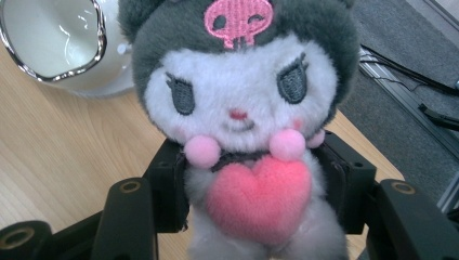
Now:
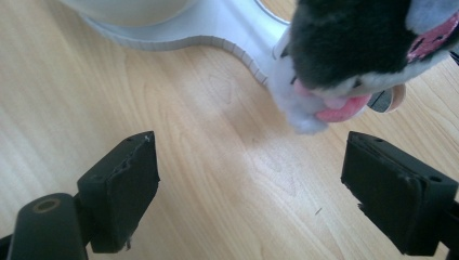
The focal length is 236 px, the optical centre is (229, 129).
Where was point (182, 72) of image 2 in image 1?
[126, 110]
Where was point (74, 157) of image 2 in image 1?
[59, 174]
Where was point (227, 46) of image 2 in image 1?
hidden
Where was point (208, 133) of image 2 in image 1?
[147, 147]
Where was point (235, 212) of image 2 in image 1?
hidden
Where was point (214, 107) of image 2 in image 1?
[149, 130]
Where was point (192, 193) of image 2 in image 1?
hidden
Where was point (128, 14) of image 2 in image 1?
[83, 85]
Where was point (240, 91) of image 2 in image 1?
hidden
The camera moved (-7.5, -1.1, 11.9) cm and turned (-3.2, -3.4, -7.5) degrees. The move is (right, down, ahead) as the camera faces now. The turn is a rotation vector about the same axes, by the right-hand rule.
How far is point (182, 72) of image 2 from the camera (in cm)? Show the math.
Same point in image 1: (126, 110)
Lens distortion: small
Corrected for the turn = (126, 110) rotated by (3.2, 3.4, 7.5) degrees = (146, 85)
Shift in x = 146 − 182 = -36 px
Pixels from centre = 146 − 229 = -83 px
Depth = (focal length × move right − pixels from centre × move ahead) ÷ shift = (236 × (-7.5) − (-83) × 11.9) ÷ (-36) = (-1770 − (-987.7)) ÷ (-36) = -782.3 ÷ (-36) = 21.7 cm
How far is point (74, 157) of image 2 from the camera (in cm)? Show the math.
Same point in image 1: (59, 174)
Lens distortion: small
Corrected for the turn = (59, 174) rotated by (3.2, 3.4, 7.5) degrees = (77, 138)
Shift in y = 138 − 157 = -19 px
Pixels from centre = 138 − 129 = 9 px
Depth = (focal length × move down − pixels from centre × move ahead) ÷ shift = (236 × (-1.1) − 9 × 11.9) ÷ (-19) = (-259.6 − 107.1) ÷ (-19) = -366.7 ÷ (-19) = 19.3 cm
